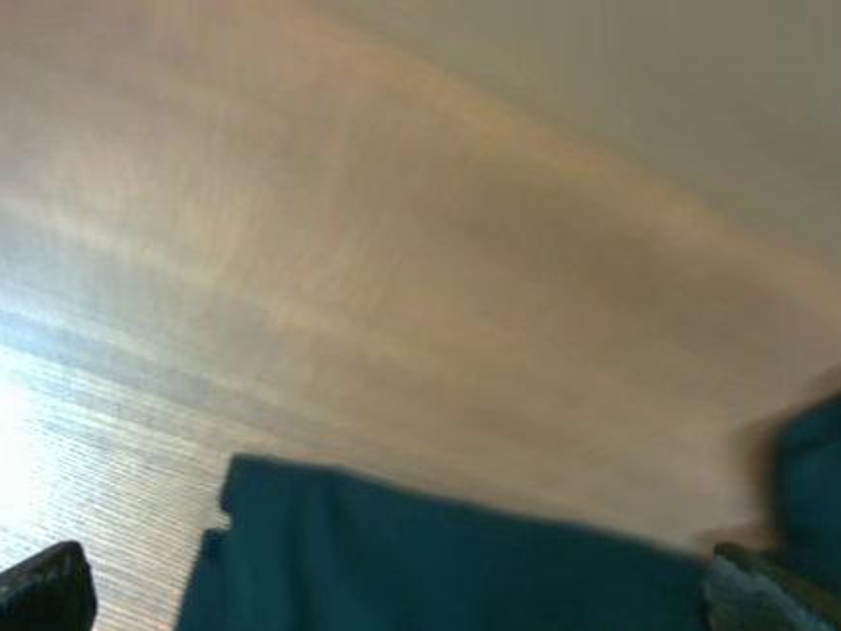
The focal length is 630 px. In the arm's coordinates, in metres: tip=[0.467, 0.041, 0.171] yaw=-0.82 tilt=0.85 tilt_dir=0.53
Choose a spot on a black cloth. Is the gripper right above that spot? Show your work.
Black cloth: pixel (373, 591)
Spot straight below the gripper: (292, 586)
Offset right in the picture ~ 0.035 m
Offset up in the picture ~ -0.001 m
Picture right, in the arm's axes = (cos(yaw), sin(yaw)) = (cos(-0.82), sin(-0.82)) = (0.682, -0.731)
Picture up, in the arm's axes = (-sin(yaw), cos(yaw)) = (0.731, 0.682)
Move = offset right * picture right + offset up * picture up = 0.035 * (0.682, -0.731) + (-0.001) * (0.731, 0.682) = (0.023, -0.026) m
New position = tip + move = (0.467, 0.041) + (0.023, -0.026) = (0.490, 0.015) m
Distance to move = sqrt(0.023**2 + (-0.026)**2) = 0.035 m
Lined up (within 0.02 m)? 0.035 >= 0.02, so no
